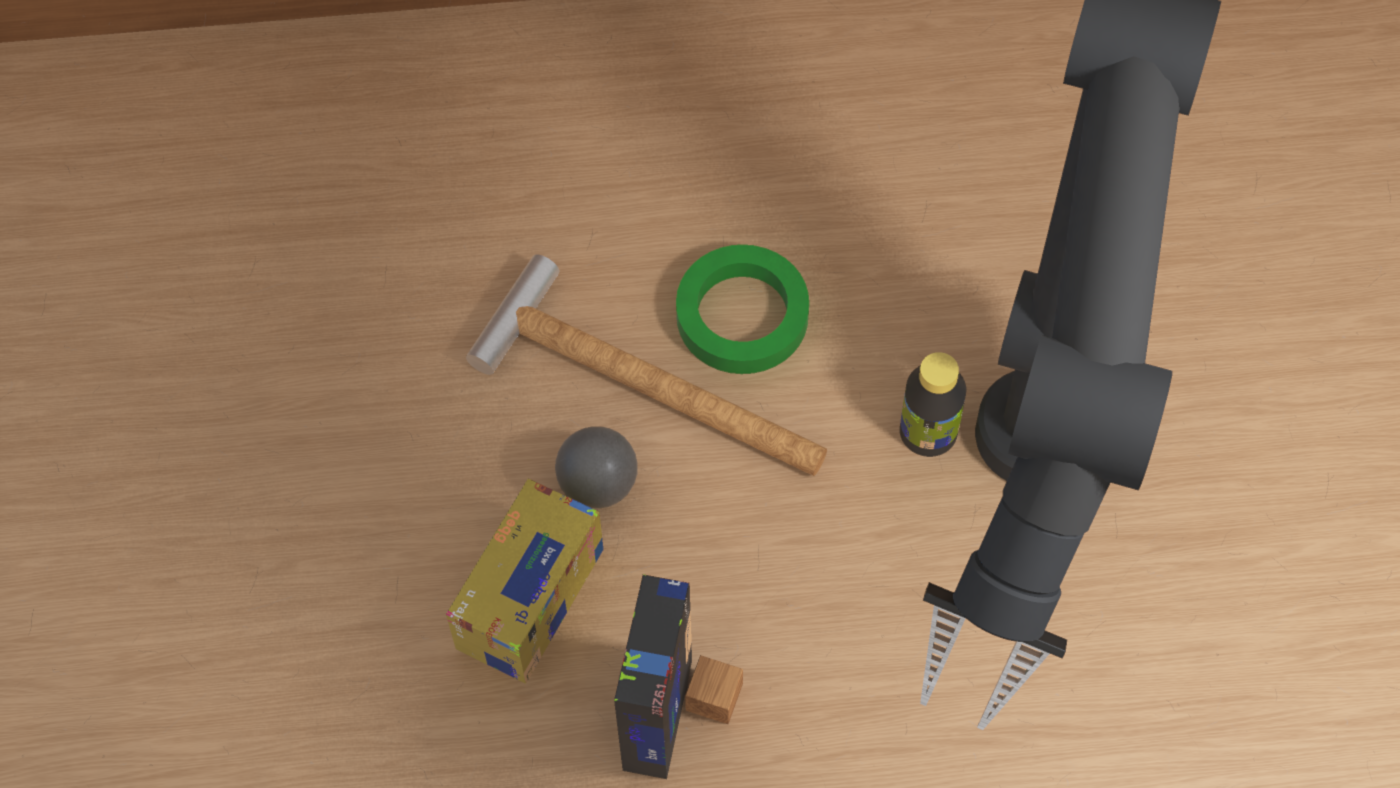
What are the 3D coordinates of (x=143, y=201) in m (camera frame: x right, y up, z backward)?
(-0.487, 0.168, -2.043)

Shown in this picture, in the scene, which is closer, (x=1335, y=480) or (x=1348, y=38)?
(x=1335, y=480)

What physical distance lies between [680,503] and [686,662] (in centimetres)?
16.3

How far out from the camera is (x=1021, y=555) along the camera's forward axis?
1.419m

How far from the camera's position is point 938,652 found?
147.7cm

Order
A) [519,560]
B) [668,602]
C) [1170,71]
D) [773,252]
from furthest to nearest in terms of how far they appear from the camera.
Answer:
1. [773,252]
2. [519,560]
3. [668,602]
4. [1170,71]

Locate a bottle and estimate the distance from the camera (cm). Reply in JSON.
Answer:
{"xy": [933, 406], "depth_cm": 185.1}

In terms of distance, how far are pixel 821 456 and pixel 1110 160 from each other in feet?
1.765

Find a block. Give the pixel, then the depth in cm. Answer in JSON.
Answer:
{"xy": [714, 689], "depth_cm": 179.6}

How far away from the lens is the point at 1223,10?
2126 mm

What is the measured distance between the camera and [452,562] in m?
1.884

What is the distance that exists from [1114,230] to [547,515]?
0.585 m

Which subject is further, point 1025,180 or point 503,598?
point 1025,180

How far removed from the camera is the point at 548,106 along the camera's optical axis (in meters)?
2.084

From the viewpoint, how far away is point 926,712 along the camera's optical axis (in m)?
1.823

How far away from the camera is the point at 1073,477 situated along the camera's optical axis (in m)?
1.395

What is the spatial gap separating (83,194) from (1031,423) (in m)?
1.011

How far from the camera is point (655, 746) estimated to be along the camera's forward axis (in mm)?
1733

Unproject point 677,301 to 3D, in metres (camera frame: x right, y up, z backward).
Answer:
(-0.019, 0.078, -1.965)
